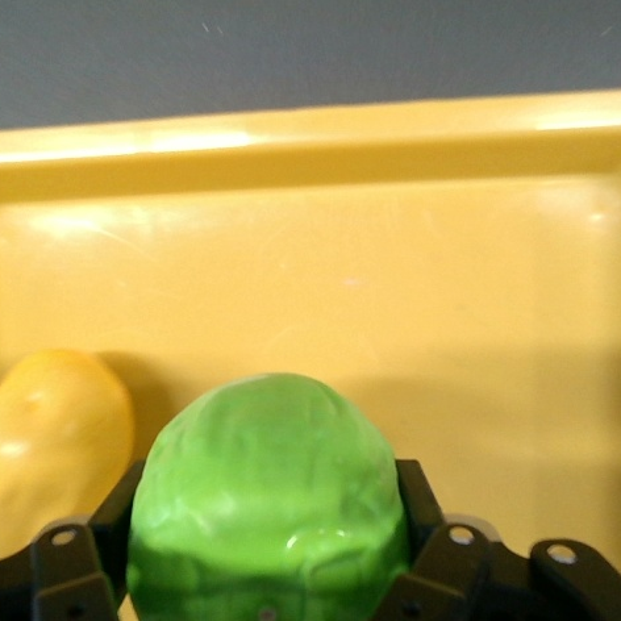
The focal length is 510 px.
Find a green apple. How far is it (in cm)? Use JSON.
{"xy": [267, 503], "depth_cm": 11.3}
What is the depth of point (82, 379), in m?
0.20
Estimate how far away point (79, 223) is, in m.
0.23
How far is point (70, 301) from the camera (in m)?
0.23
